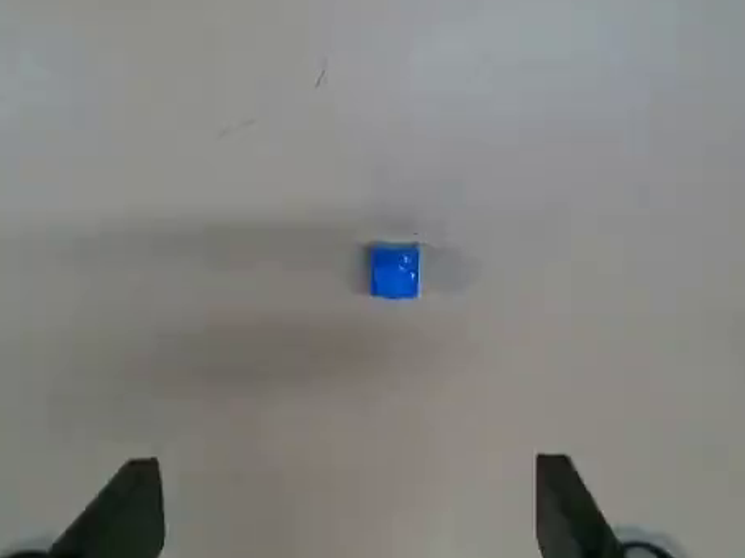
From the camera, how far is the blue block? 0.416 metres
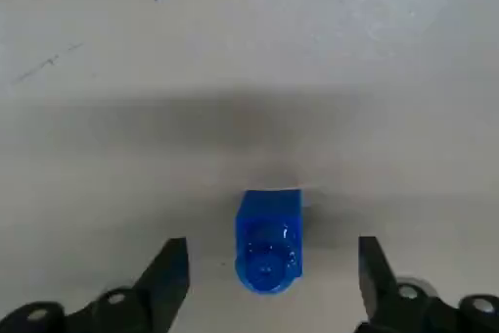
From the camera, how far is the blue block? 0.152 metres
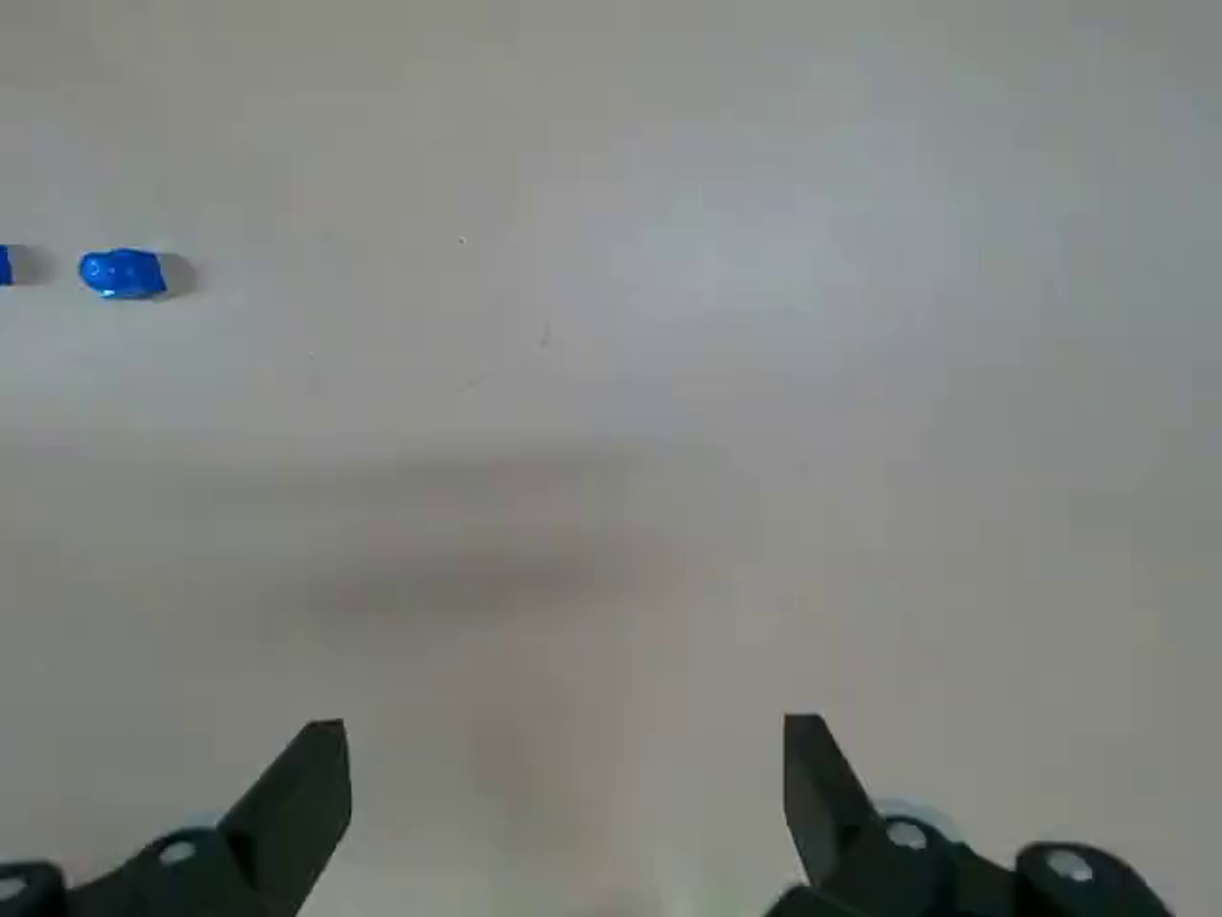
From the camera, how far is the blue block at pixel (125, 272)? 0.542 metres
